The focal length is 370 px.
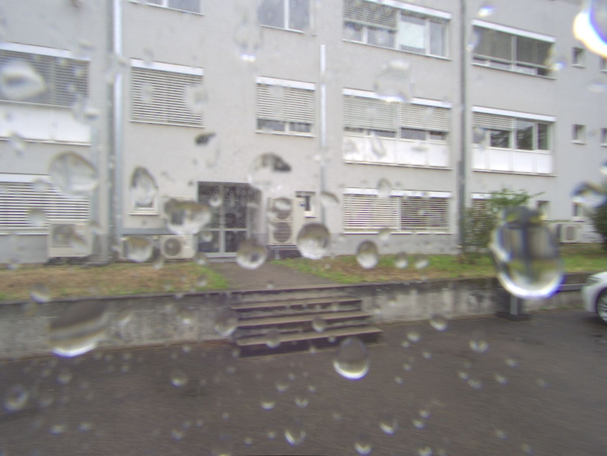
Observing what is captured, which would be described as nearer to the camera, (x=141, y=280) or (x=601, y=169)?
(x=141, y=280)

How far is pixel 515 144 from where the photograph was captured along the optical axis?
1480 cm

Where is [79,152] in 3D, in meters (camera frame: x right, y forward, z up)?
(-5.72, 9.26, 1.86)

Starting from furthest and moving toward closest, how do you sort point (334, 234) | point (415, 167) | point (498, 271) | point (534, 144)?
point (534, 144), point (415, 167), point (334, 234), point (498, 271)

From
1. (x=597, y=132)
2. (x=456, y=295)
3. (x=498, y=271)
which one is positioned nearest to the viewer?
(x=456, y=295)

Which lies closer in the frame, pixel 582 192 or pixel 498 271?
pixel 498 271

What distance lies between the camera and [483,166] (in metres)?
14.4

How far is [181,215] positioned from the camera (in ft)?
31.9

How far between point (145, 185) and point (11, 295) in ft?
18.2

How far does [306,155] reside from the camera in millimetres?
11547

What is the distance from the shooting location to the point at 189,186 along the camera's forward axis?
10273mm

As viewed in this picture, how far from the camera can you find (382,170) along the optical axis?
12.6m

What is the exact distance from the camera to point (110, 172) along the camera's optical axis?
948 centimetres

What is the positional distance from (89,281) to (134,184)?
449 centimetres

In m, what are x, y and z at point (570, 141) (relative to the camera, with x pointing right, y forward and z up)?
(10.80, 15.79, 3.37)

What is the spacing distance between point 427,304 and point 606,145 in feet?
51.6

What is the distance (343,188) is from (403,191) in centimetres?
223

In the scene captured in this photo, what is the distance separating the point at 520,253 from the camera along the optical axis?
6.48 m

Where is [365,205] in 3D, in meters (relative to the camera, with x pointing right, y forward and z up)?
(2.02, 12.36, 0.71)

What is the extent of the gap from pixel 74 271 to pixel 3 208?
3.06 meters

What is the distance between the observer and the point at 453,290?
21.6 feet

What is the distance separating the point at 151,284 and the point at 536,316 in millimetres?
6749

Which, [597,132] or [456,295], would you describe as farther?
[597,132]
